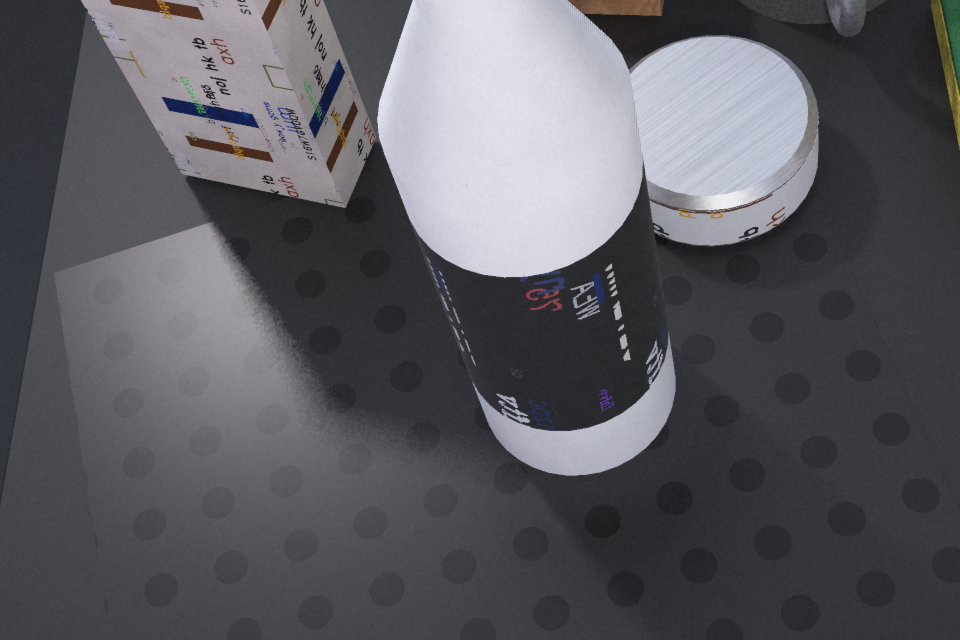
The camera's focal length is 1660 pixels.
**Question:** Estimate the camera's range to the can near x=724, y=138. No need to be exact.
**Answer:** 65 cm

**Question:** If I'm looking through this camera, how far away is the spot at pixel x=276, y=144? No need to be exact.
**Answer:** 68 cm

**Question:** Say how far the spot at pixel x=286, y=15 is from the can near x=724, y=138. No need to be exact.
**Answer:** 18 cm

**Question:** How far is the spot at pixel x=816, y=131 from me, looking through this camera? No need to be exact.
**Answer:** 65 cm

